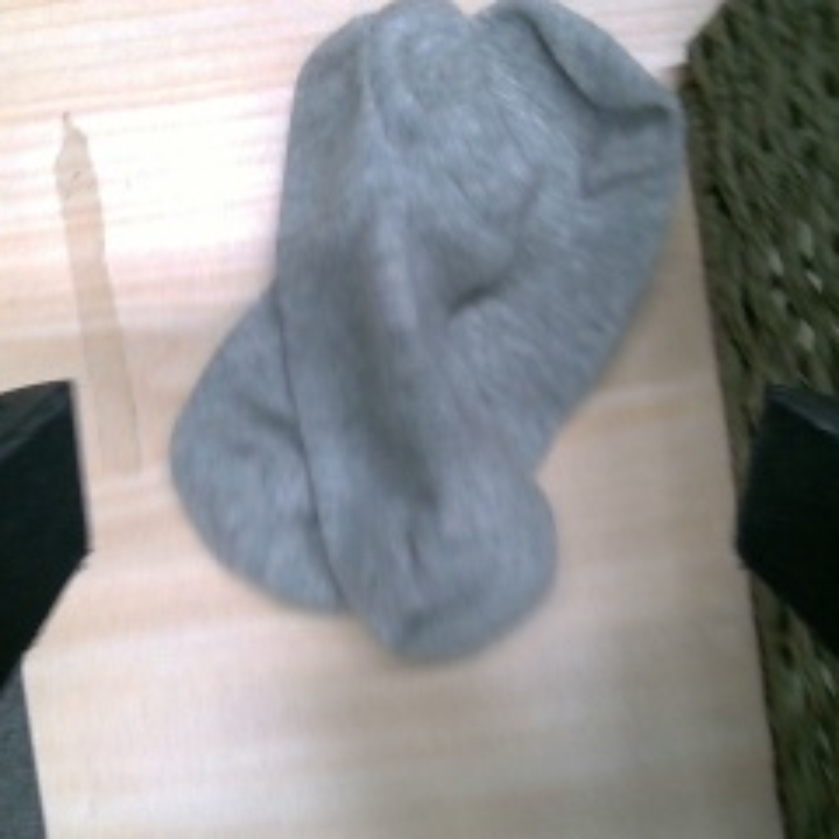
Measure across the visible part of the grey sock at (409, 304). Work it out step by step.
Actual size ≈ 8.2 cm
Edge pixels: (278, 258), (598, 371)
Size in pixels = √((598 - 278)² + (371 - 258)²) = 339 px
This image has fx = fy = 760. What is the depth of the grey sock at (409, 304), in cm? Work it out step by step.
Distance = focal length × actual size / size in pixels = 760 × 8.2 / 339 = 18.4 cm
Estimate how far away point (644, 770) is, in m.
0.183
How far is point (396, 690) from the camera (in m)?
0.183
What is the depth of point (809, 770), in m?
0.167
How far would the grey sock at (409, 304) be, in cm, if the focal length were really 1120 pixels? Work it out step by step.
Distance = focal length × actual size / size in pixels = 1120 × 8.2 / 339 = 27.1 cm
